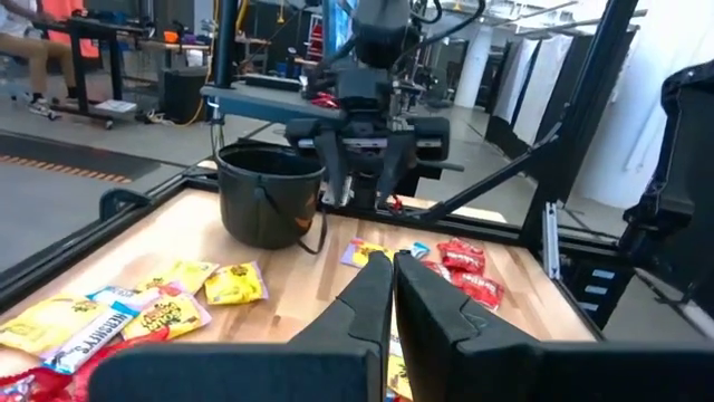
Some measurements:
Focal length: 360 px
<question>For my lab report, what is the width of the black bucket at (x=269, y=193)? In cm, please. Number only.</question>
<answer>15</answer>
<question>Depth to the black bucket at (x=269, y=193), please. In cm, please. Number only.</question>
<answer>52</answer>
